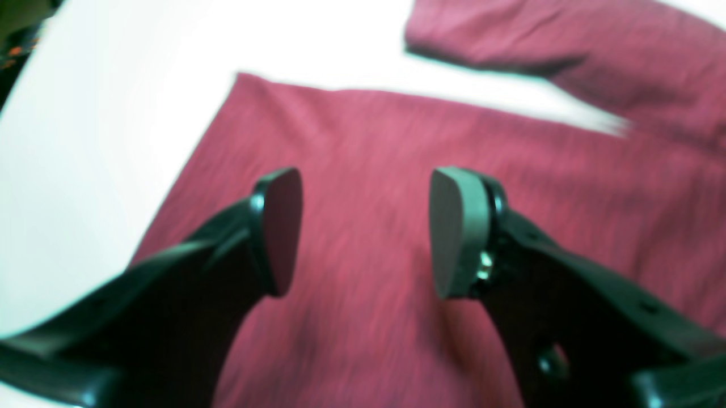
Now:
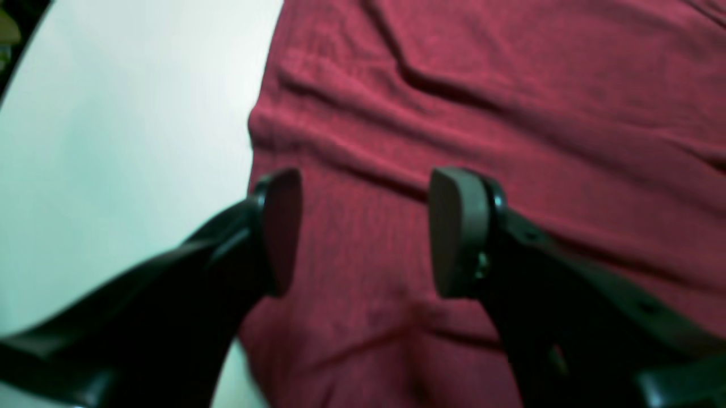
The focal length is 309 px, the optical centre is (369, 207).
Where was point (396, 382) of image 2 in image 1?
out of view
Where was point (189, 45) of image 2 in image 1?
[66, 260]
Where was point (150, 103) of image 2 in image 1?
hidden
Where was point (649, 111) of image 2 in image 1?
hidden
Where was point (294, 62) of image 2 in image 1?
hidden
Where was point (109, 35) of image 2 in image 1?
out of view
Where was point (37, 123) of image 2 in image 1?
out of view
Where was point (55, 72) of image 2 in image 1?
out of view
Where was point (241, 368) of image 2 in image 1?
out of view
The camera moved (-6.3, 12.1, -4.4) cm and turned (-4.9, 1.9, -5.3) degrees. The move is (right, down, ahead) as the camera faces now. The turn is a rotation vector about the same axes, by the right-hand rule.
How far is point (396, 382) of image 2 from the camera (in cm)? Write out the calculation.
In image 1: out of view, so can't triangulate
Depth by eye ≈ 16.3 cm
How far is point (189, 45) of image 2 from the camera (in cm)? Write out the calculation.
In image 1: (66, 260)
Lens distortion: small
Corrected for the turn = (66, 260) rotated by (4.9, -1.9, 5.3) degrees = (45, 205)
Disparity in y = 205 - 45 = 160 px
Pixels from centre = 205 - 207 = -2 px
Depth = (focal length * move down - pixels from centre * move ahead) / disparity = (309 * 12.1 - (-2) * (-4.4)) / 160 = (3738.9 - 8.8) / 160 = 3730.1 / 160 = 23.3 cm
